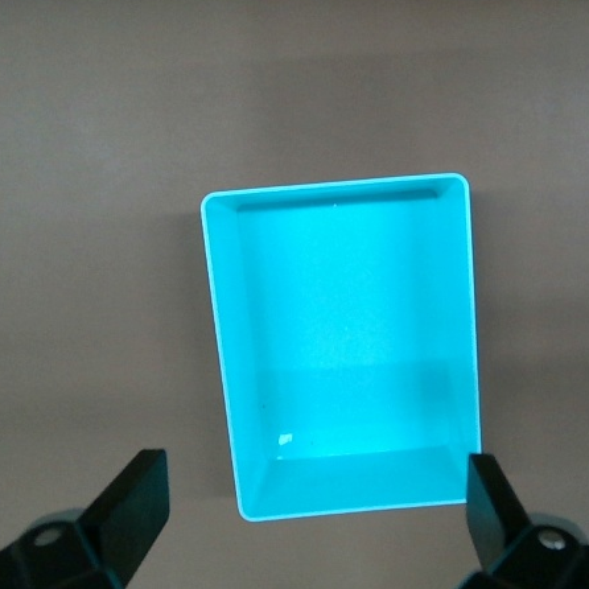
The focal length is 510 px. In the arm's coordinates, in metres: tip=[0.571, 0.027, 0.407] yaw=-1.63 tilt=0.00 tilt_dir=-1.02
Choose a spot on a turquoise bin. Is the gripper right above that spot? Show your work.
Turquoise bin: pixel (342, 279)
Where the gripper would land: (341, 290)
Gap right in the image ≈ 0.001 m
Gap up in the image ≈ 0.012 m
Image right, in the arm's axes = (cos(yaw), sin(yaw)) = (cos(-1.63), sin(-1.63)) = (-0.059, -0.998)
Image up, in the arm's axes = (-sin(yaw), cos(yaw)) = (0.998, -0.059)
Move = gap right · image right + gap up · image up = 0.001 · (-0.059, -0.998) + 0.012 · (0.998, -0.059) = (0.012, -0.002) m
Target = tip + move = (0.571, 0.027) + (0.012, -0.002) = (0.583, 0.025) m
Length of the move = √(0.012² + (-0.002)²) = 0.012 m
Lined up (within 0.02 m)? 0.012 < 0.02, so yes
